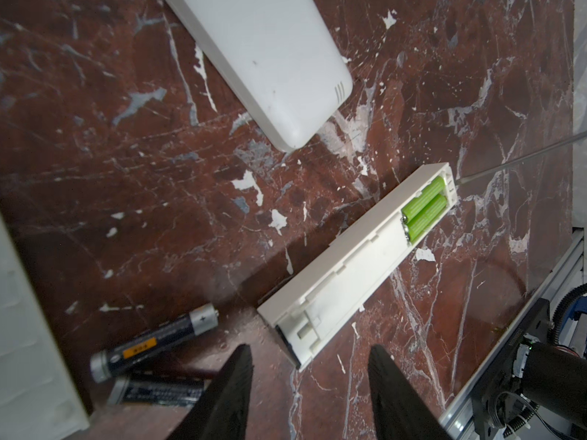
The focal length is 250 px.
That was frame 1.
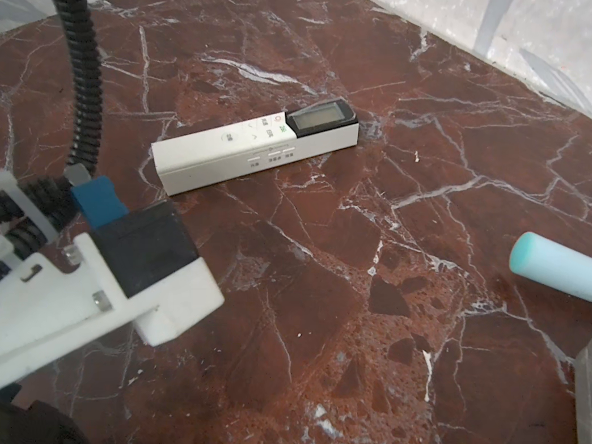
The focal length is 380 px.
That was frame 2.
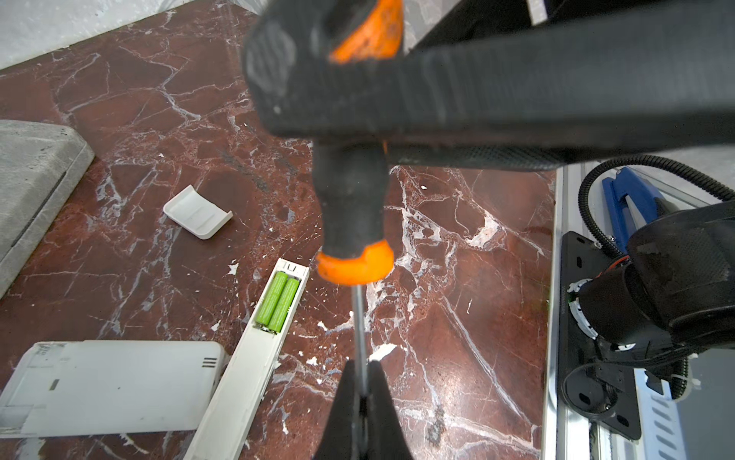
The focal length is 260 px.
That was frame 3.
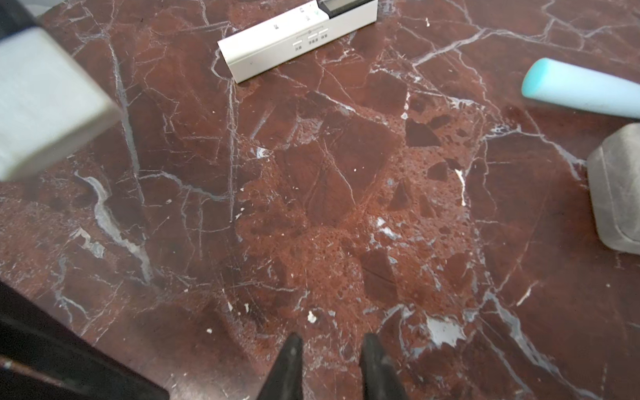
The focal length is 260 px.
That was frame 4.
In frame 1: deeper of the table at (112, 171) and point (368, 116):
Point (368, 116).
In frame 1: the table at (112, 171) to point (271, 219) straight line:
6.6 centimetres.
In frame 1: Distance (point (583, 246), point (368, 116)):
57.9 centimetres.
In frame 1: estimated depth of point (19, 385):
8.8 centimetres.
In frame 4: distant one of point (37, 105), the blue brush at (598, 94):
The blue brush at (598, 94).
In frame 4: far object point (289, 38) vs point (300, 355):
Point (289, 38).
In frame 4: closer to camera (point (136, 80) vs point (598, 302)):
Point (598, 302).
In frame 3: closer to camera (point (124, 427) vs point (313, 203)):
Point (124, 427).
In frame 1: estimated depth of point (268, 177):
12.5 centimetres.
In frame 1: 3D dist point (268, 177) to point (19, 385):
11.1 centimetres.
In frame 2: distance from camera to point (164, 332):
14.6 centimetres.
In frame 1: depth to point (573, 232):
41.3 centimetres.
